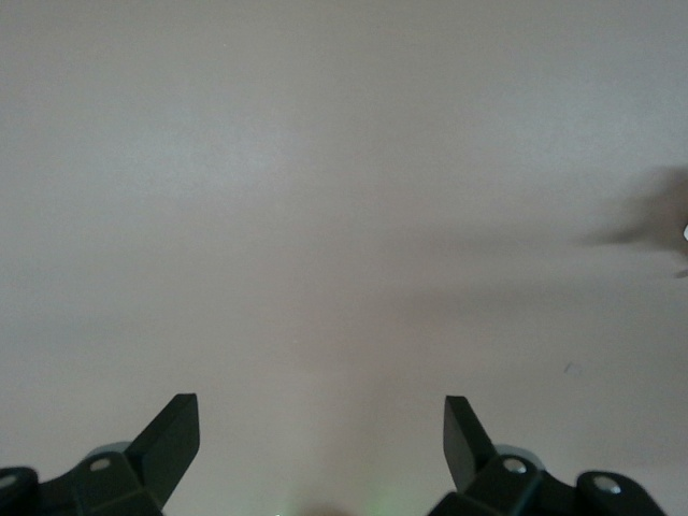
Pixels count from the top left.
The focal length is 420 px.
Can you tell how far the spot at pixel 484,291 is from the camera? I need it in centimetres.
Answer: Somewhere near 60.6 centimeters.
Give me the range from the camera to the spot at pixel 29,304. I need it in centimetres.
Answer: Depth: 61.8 centimeters.
From where this photo was taken, how far away is the spot at pixel 505,95? I need it in centimetres.
Answer: About 55.9 centimeters.
Give the depth of the spot at pixel 54,32 relative to the camera. I need it in centimetres.
Answer: It's about 55.2 centimeters away.
Straight-line distance, the spot at pixel 54,32 to the spot at pixel 29,304? I need it in centimetres.
Answer: Around 38.5 centimeters.
